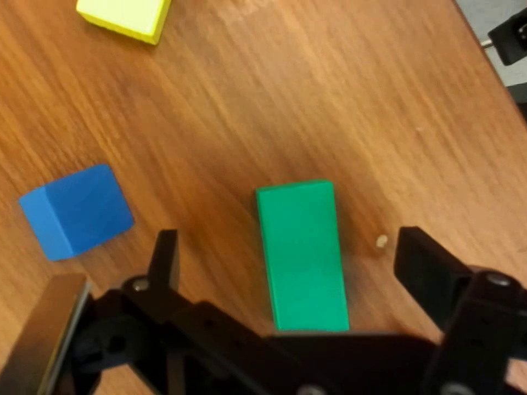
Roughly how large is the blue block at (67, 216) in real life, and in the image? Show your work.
Actual span ≈ 3.8 cm
Edges: (34, 232), (121, 191)
Span in the image = √((121 − 34)² + (232 − 191)²) = 96 px
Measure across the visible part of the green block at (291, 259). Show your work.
Actual span ≈ 2.8 cm
Edges: (266, 263), (339, 254)
Span in the image = √((339 − 266)² + (263 − 254)²) = 74 px
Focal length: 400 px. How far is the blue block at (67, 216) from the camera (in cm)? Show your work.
Distance from the camera = focal length × actual span / span in the image = 400 × 3.8 / 96 = 15.8 cm
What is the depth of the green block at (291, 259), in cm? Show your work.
Distance from the camera = focal length × actual span / span in the image = 400 × 2.8 / 74 = 15.1 cm
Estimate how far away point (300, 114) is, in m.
0.167
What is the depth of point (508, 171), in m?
0.169
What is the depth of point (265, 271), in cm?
17.5
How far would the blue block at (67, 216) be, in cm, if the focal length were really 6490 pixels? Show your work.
Distance from the camera = focal length × actual span / span in the image = 6490 × 3.8 / 96 = 256.9 cm
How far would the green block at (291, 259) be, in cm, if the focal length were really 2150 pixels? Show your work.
Distance from the camera = focal length × actual span / span in the image = 2150 × 2.8 / 74 = 81.4 cm
